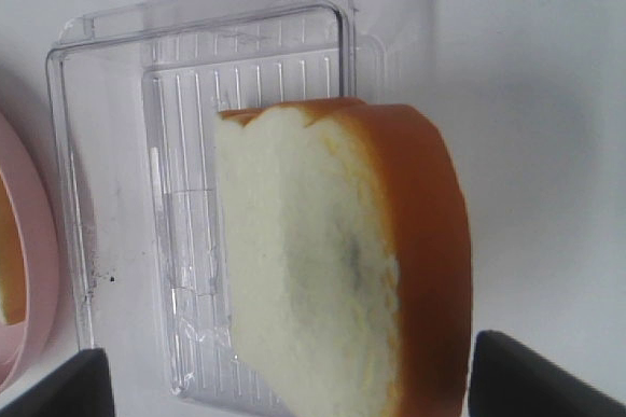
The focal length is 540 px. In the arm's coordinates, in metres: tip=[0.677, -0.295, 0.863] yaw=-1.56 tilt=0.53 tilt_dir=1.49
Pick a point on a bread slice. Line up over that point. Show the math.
Bread slice: pixel (304, 301)
Going straight down, the gripper lands at: (350, 310)
Offset right in the image ≈ -0.020 m
Offset up in the image ≈ -0.007 m
Image right, in the arm's axes = (cos(yaw), sin(yaw)) = (cos(-1.56), sin(-1.56)) = (0.011, -1.000)
Image up, in the arm's axes = (-sin(yaw), cos(yaw)) = (1.000, 0.011)
Move = offset right × image right + offset up × image up = -0.020 × (0.011, -1.000) + (-0.007) × (1.000, 0.011) = (-0.007, 0.020) m
Goal = tip + move = (0.677, -0.295) + (-0.007, 0.020) = (0.670, -0.275) m
Length of the move = √((-0.007)² + 0.020²) = 0.021 m
Lined up already (within 0.02 m)? 0.021 ≥ 0.02, so no
